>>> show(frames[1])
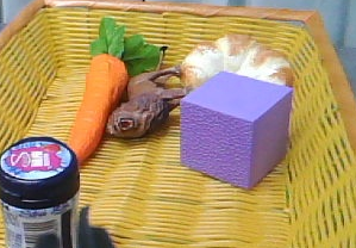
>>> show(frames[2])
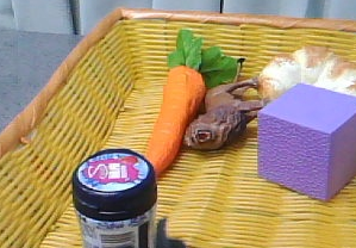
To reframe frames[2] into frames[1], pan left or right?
right

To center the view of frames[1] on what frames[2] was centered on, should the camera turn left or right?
left

